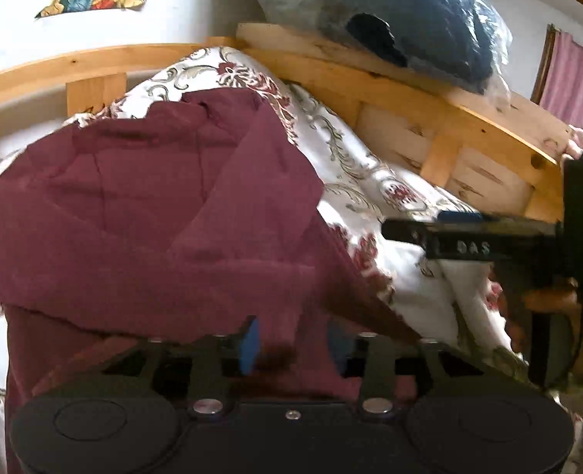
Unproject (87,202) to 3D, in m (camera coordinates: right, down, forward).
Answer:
(-0.210, -0.039, 0.245)

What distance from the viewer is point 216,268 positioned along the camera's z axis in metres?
0.243

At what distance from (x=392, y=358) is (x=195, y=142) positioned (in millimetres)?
332

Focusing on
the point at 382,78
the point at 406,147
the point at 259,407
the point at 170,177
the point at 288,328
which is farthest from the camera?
the point at 406,147

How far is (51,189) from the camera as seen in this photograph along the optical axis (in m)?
0.229

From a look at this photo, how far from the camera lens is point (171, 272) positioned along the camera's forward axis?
23.2cm

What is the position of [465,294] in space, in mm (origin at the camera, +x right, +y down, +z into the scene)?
(163, 52, 234)

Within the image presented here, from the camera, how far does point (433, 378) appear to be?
2.57 inches

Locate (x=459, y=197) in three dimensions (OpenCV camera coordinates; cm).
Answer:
(28.4, -7.1, 42.9)

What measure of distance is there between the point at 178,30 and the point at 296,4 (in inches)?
11.02

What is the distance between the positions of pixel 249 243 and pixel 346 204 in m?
0.137

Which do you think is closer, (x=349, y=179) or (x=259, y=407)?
(x=259, y=407)

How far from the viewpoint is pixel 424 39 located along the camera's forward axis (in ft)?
0.930

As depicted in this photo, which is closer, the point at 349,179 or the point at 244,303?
the point at 244,303

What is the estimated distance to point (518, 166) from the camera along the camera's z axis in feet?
1.066

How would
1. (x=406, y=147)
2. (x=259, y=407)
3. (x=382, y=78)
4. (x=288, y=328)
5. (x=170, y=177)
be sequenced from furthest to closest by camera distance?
(x=406, y=147)
(x=382, y=78)
(x=170, y=177)
(x=288, y=328)
(x=259, y=407)

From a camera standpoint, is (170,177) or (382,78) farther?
(382,78)

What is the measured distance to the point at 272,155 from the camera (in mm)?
356

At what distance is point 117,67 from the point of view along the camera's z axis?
0.378 m

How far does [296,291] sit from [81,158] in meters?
0.297

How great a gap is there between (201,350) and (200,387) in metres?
0.024

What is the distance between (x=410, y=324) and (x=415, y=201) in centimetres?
13.4

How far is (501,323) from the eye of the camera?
224 mm
